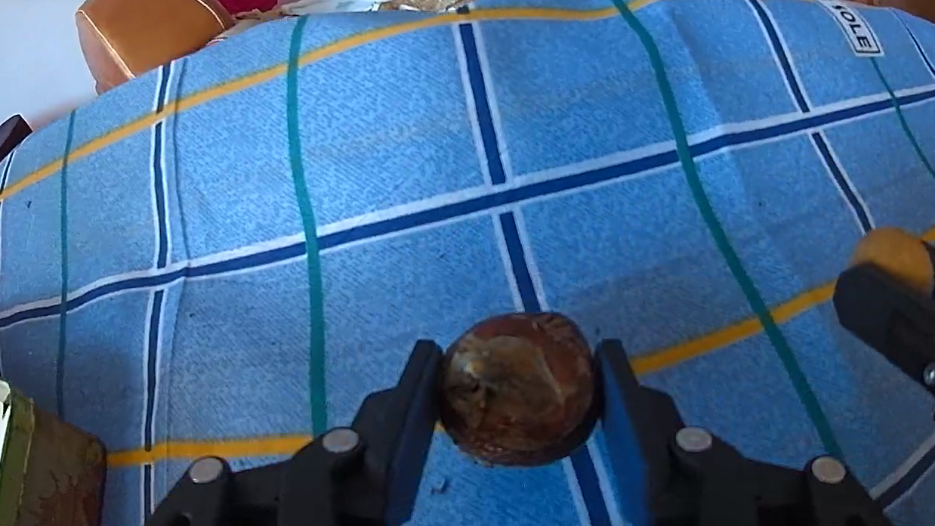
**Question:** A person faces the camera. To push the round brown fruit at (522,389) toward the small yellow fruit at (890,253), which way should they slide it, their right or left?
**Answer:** left

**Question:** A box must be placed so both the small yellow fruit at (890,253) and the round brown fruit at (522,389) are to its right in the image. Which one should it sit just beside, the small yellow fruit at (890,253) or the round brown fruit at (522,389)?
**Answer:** the round brown fruit

